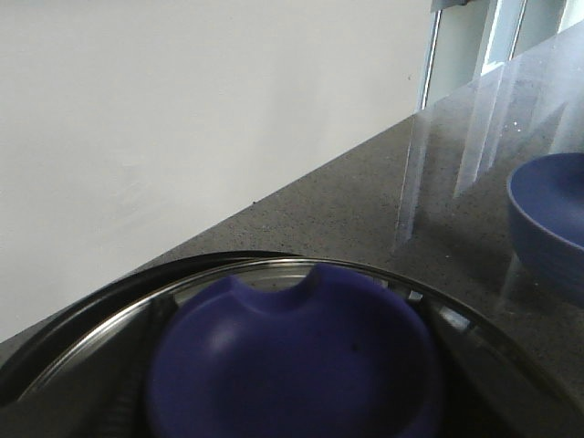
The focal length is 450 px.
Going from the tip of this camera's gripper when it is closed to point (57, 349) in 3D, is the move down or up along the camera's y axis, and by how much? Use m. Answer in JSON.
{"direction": "down", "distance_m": 0.029}

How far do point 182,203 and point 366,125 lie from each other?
307 millimetres

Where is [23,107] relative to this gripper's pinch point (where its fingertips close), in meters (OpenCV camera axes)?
(-0.173, -0.093, 0.177)

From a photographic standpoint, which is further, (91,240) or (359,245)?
(359,245)

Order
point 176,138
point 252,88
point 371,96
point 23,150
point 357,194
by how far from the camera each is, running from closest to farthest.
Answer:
point 23,150, point 176,138, point 252,88, point 357,194, point 371,96

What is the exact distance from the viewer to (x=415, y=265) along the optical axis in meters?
0.418

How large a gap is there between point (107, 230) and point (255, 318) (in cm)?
30.2

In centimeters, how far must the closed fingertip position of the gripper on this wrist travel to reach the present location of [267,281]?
5.4

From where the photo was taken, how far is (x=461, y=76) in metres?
1.495

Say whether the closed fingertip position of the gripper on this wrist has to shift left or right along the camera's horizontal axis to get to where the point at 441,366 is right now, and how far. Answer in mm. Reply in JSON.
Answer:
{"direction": "right", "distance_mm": 29}

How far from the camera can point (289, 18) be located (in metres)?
0.439

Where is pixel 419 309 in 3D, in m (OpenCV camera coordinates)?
(0.030, 0.026, 0.106)

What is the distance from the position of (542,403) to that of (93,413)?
2.68 inches

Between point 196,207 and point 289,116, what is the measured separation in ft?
0.477

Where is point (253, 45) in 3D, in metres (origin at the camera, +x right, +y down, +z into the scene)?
(-0.036, -0.143, 0.416)

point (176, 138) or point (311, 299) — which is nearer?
point (311, 299)

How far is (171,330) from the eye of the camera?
95 millimetres

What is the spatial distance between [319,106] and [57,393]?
0.485 metres

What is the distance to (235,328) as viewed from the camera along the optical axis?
106 millimetres

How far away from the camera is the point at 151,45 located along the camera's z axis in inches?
13.46

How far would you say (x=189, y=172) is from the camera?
41.6 centimetres

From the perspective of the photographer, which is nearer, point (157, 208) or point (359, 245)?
point (157, 208)

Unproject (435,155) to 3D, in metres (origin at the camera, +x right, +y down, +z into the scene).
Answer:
(0.191, -0.060, 0.601)

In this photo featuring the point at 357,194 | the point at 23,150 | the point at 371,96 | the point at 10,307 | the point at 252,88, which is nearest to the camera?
the point at 23,150

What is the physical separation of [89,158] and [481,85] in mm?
720

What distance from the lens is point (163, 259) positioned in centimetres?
42.1

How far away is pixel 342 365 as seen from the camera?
103 millimetres
